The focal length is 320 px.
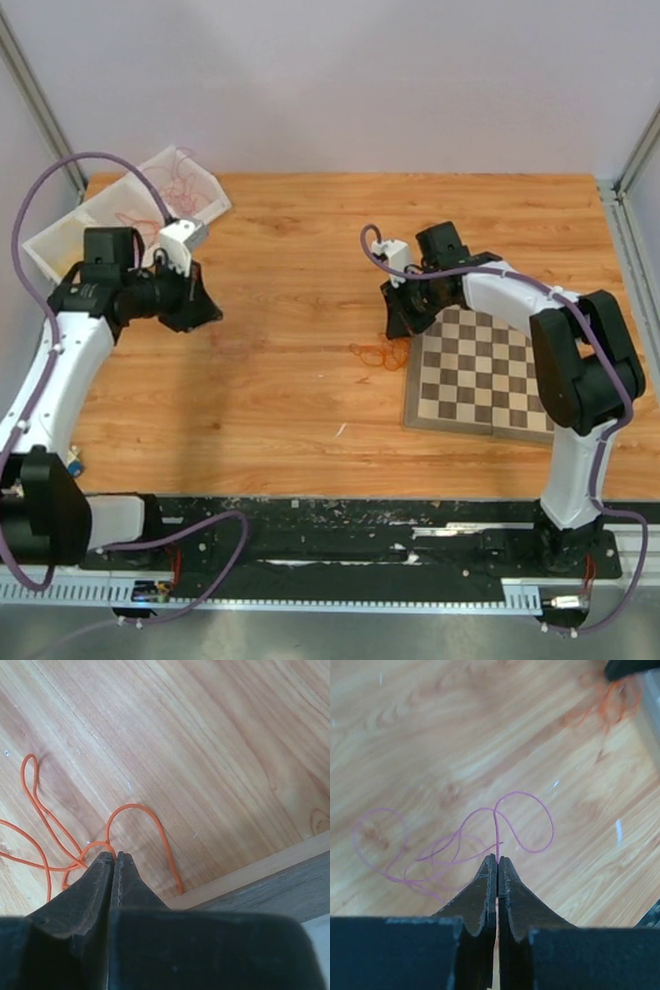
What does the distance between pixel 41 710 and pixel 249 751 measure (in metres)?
0.107

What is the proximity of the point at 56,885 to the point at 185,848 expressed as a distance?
82 millimetres

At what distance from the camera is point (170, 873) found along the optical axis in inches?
6.78

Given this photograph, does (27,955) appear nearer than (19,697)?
Yes

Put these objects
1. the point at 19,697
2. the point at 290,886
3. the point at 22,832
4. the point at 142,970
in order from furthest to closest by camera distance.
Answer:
the point at 22,832
the point at 19,697
the point at 290,886
the point at 142,970

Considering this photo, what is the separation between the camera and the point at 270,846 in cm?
15.9

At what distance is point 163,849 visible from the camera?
17.0 centimetres

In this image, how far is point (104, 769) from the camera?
164 mm

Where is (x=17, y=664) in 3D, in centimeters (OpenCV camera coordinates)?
(-7.7, -8.5, 15.8)

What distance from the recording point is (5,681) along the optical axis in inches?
6.36

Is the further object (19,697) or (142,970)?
(19,697)

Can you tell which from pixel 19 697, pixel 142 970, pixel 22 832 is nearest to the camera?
pixel 142 970

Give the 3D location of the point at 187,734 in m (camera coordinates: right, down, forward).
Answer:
(0.010, -0.043, 0.153)

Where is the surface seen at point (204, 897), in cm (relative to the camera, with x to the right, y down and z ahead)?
(1.8, 3.4, 15.5)

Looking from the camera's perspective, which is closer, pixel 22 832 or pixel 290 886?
pixel 290 886

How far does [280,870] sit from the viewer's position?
141mm

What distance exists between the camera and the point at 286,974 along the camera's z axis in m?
0.031

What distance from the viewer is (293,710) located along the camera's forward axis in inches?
5.62

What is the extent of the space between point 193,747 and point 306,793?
0.054m

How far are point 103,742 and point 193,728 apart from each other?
0.045 m

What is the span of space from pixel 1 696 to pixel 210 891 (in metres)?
0.151

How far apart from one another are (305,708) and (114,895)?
0.369 feet

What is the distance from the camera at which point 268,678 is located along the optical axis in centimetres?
14.1
